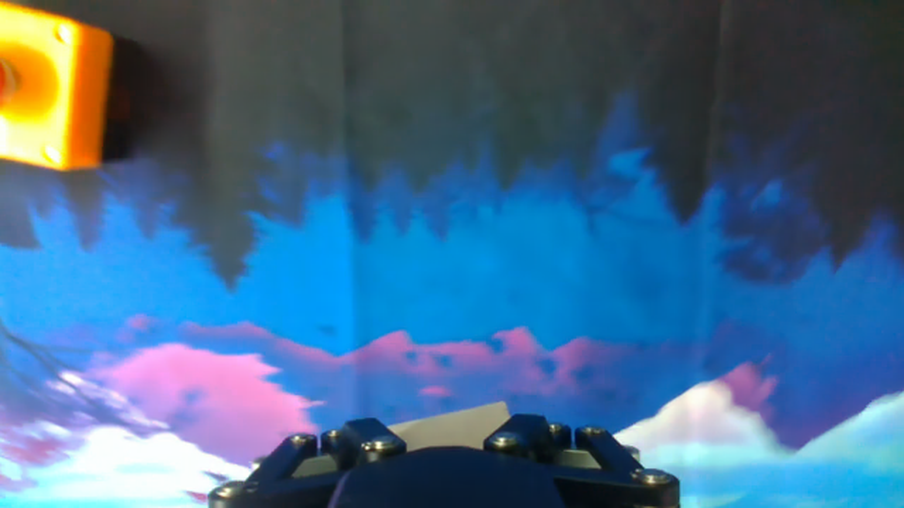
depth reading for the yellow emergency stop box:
31.4 cm
